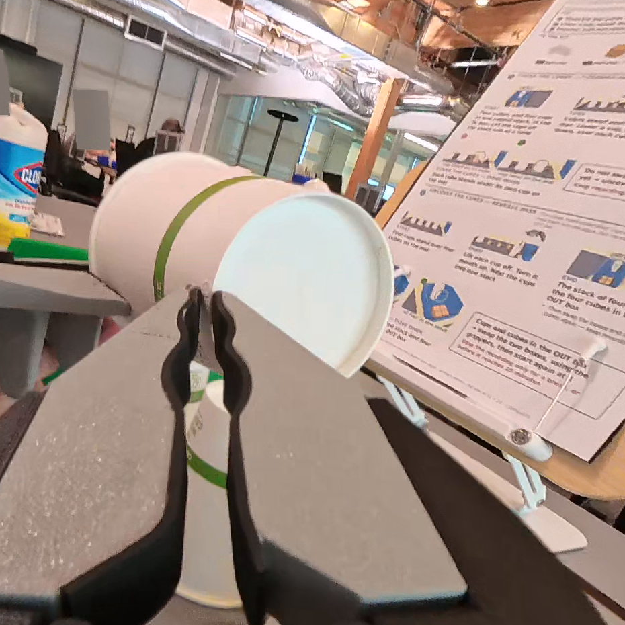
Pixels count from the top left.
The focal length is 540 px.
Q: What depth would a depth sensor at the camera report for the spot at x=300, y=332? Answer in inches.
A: 7.0
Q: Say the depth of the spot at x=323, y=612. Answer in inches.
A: 2.6
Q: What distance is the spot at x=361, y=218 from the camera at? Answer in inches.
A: 7.0
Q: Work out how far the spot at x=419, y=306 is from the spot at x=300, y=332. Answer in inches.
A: 14.9
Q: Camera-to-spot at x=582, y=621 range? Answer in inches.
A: 2.6
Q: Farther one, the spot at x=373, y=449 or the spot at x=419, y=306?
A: spot at x=419, y=306
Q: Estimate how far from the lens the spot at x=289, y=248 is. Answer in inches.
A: 6.6
